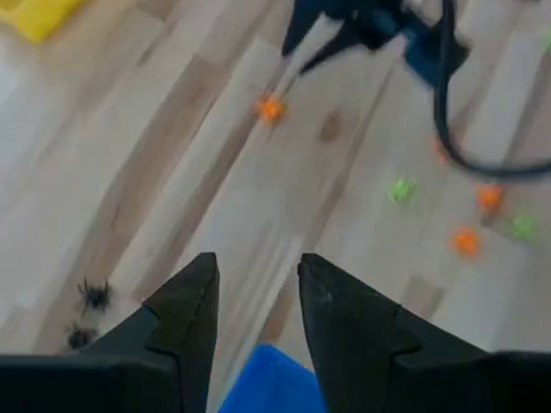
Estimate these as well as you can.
What depth does the camera see the point at [364, 399] at?
[A] 15.2 cm
[B] 7.1 cm
[C] 32.5 cm
[D] 69.3 cm
B
How far do you reckon the point at [476, 275] is from the point at [202, 133]?
[A] 55.8 cm
[B] 27.2 cm
B
Estimate how far the point at [35, 301] lies from the point at [205, 342] in the physical scene.
[A] 55.0 cm
[B] 31.2 cm
[C] 17.7 cm
[D] 96.9 cm
B
Ranking the point at [35, 301] and the point at [205, 342] by distance from the camera, which comes out farther?
[A] the point at [205, 342]
[B] the point at [35, 301]
B
Estimate the distance between the camera and the point at [476, 275].
[A] 4.9 cm
[B] 9.7 cm
[C] 19.3 cm
[D] 38.0 cm
D
